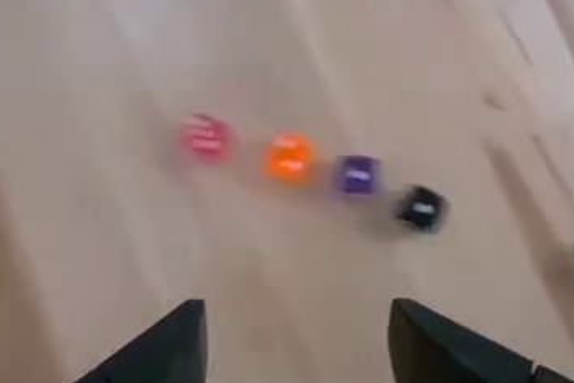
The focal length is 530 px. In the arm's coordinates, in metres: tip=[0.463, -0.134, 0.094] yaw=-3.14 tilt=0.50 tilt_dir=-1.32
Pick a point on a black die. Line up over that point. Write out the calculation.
Black die: at (426, 205)
Spot straight below the gripper: (317, 307)
Error right in the picture ≈ 0.039 m
Error up in the picture ≈ 0.036 m
Picture right, in the arm's axes = (cos(yaw), sin(yaw)) = (cos(-3.14), sin(-3.14)) = (-1.000, -0.002)
Picture up, in the arm's axes = (-sin(yaw), cos(yaw)) = (0.002, -1.000)
Move = error right × picture right + error up × picture up = 0.039 × (-1.000, -0.002) + 0.036 × (0.002, -1.000) = (-0.039, -0.036) m
New position = tip + move = (0.463, -0.134) + (-0.039, -0.036) = (0.424, -0.170) m
Distance to move = √((-0.039)² + (-0.036)²) = 0.053 m
Already lined up (within 0.02 m)? 0.053 ≥ 0.02, so no
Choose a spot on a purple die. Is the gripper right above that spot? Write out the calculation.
Purple die: at (360, 167)
Spot straight below the gripper: (317, 307)
Error right in the picture ≈ 0.016 m
Error up in the picture ≈ 0.051 m
Picture right, in the arm's axes = (cos(yaw), sin(yaw)) = (cos(-3.14), sin(-3.14)) = (-1.000, -0.002)
Picture up, in the arm's axes = (-sin(yaw), cos(yaw)) = (0.002, -1.000)
Move = error right × picture right + error up × picture up = 0.016 × (-1.000, -0.002) + 0.051 × (0.002, -1.000) = (-0.016, -0.051) m
New position = tip + move = (0.463, -0.134) + (-0.016, -0.051) = (0.447, -0.185) m
Distance to move = √((-0.016)² + (-0.051)²) = 0.053 m
Lined up (within 0.02 m)? 0.053 ≥ 0.02, so no
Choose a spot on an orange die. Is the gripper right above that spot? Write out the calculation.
Orange die: at (290, 154)
Spot straight below the gripper: (317, 307)
Error right in the picture ≈ -0.010 m
Error up in the picture ≈ 0.056 m
Picture right, in the arm's axes = (cos(yaw), sin(yaw)) = (cos(-3.14), sin(-3.14)) = (-1.000, -0.002)
Picture up, in the arm's axes = (-sin(yaw), cos(yaw)) = (0.002, -1.000)
Move = error right × picture right + error up × picture up = -0.010 × (-1.000, -0.002) + 0.056 × (0.002, -1.000) = (0.010, -0.056) m
New position = tip + move = (0.463, -0.134) + (0.010, -0.056) = (0.473, -0.190) m
Distance to move = √(0.010² + (-0.056)²) = 0.057 m
Lined up (within 0.02 m)? 0.057 ≥ 0.02, so no
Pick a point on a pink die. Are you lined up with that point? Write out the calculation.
Pink die: at (206, 131)
Spot straight below the gripper: (317, 307)
Error right in the picture ≈ -0.042 m
Error up in the picture ≈ 0.066 m
Picture right, in the arm's axes = (cos(yaw), sin(yaw)) = (cos(-3.14), sin(-3.14)) = (-1.000, -0.002)
Picture up, in the arm's axes = (-sin(yaw), cos(yaw)) = (0.002, -1.000)
Move = error right × picture right + error up × picture up = -0.042 × (-1.000, -0.002) + 0.066 × (0.002, -1.000) = (0.042, -0.066) m
New position = tip + move = (0.463, -0.134) + (0.042, -0.066) = (0.505, -0.200) m
Distance to move = √(0.042² + (-0.066)²) = 0.078 m
Lined up (within 0.02 m)? 0.078 ≥ 0.02, so no
